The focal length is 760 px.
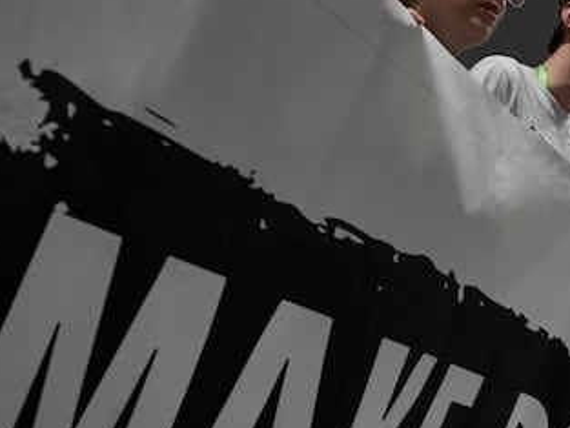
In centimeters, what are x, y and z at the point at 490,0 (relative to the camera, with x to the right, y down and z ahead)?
(33, -34, 121)

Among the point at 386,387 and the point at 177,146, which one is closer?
the point at 177,146

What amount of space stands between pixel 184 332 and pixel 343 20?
1.03 feet

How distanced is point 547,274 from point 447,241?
242 millimetres

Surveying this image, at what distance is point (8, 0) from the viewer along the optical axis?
0.48 meters

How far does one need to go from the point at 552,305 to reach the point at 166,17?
674mm

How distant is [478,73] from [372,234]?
2.37ft

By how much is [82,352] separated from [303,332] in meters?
0.21

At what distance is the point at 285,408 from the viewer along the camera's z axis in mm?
674

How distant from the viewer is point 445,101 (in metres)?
0.80

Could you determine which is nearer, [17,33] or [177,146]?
[17,33]

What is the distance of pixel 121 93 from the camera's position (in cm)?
54

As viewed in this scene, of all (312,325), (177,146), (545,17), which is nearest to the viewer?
(177,146)

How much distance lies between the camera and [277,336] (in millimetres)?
654

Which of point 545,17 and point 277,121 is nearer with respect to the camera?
point 277,121

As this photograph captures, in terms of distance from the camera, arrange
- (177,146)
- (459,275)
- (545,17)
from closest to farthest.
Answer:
(177,146)
(459,275)
(545,17)

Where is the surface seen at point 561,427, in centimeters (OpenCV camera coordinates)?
(39, 30, 105)

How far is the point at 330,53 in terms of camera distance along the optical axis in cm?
68

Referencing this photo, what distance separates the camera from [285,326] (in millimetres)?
660

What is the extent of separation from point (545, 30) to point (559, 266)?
4338 mm

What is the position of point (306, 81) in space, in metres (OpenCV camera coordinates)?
(0.02, -0.11, 0.66)

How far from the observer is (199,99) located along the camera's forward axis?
0.58m

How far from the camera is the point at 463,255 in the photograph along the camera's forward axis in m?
0.83
